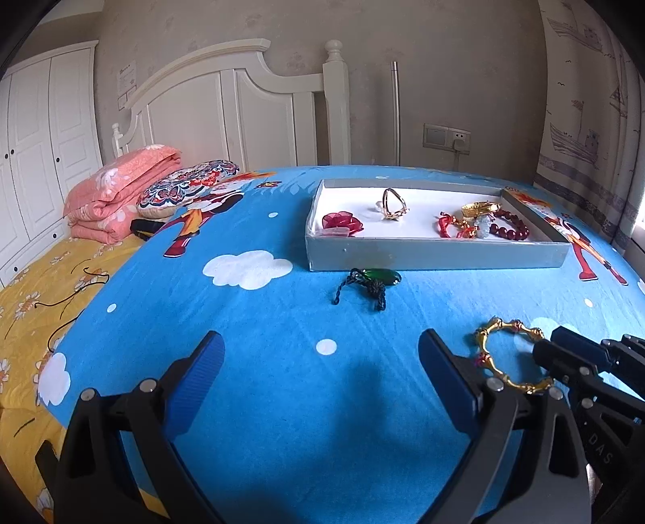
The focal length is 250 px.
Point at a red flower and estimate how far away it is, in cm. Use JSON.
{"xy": [343, 219], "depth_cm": 23.6}
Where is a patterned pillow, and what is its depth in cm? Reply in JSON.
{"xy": [175, 190], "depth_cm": 60.9}
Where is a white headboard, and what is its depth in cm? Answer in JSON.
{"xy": [216, 102], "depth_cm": 82.4}
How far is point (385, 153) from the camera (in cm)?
81.8
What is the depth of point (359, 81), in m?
0.693
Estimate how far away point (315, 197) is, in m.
0.272
